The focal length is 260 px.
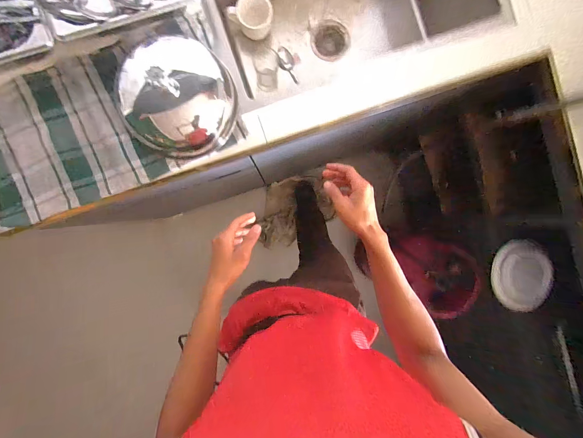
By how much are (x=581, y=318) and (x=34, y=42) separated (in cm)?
137.2

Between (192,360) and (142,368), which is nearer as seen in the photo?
(192,360)

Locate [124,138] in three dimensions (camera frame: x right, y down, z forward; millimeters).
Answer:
(-325, -157, 515)

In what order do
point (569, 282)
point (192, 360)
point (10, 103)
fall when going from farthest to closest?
point (569, 282), point (10, 103), point (192, 360)

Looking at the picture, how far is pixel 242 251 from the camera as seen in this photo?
17.52 inches

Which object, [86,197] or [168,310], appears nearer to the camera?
[86,197]

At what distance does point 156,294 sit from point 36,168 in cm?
83.4

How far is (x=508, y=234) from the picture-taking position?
0.83 meters

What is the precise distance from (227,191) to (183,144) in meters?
0.82

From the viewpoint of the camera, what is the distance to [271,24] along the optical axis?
72.0 centimetres

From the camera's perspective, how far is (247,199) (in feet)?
4.50

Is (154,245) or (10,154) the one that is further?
(154,245)

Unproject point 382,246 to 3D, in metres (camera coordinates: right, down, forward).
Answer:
(0.147, 0.045, 0.428)

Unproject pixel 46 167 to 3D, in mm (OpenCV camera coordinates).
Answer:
(-481, -101, 518)

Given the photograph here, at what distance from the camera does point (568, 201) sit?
0.61 meters

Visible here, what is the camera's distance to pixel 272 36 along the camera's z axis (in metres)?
0.74

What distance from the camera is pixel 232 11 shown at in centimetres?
67.0

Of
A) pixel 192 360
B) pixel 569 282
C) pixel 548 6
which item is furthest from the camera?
pixel 569 282

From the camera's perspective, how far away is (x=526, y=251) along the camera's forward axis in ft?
2.61

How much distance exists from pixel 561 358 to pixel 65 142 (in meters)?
1.42

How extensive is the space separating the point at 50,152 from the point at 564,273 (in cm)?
125.3

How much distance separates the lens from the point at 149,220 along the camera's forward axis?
118.3cm

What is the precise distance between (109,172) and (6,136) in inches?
7.82
